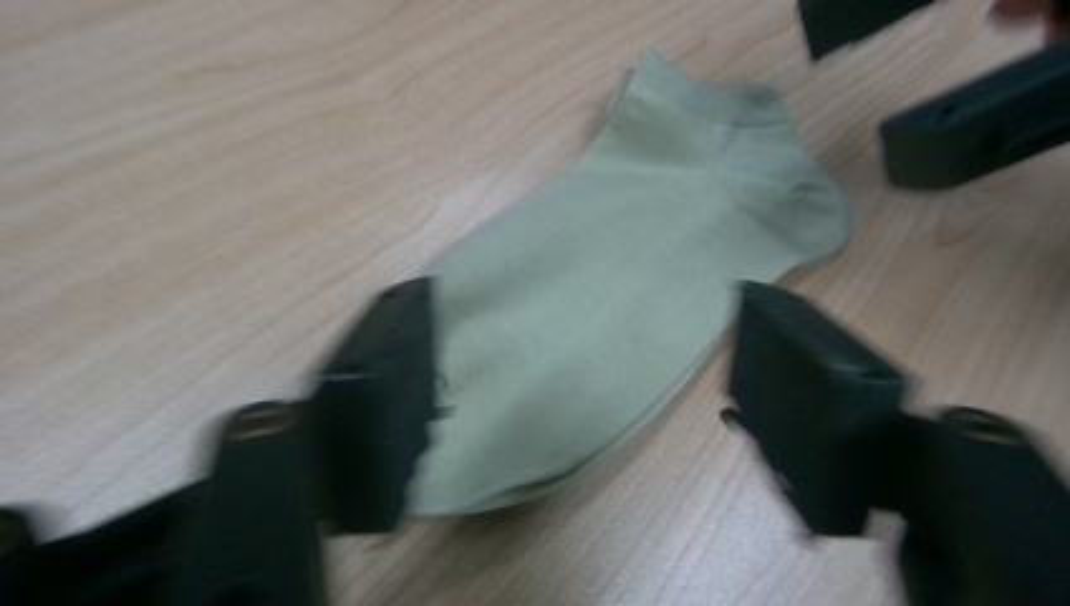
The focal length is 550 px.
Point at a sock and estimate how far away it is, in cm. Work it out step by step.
Location: (606, 291)
Opposite edges: (507, 208), (672, 392)
Size in pixels = √((672 − 507)² + (392 − 208)²) = 247 px
Real size ≈ 7.7 cm
Distance = focal length × real size / size in pixels = 550 × 7.7 / 247 = 17.1 cm
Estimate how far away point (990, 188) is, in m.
0.229
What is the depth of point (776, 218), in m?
0.191
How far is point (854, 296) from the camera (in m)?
0.187
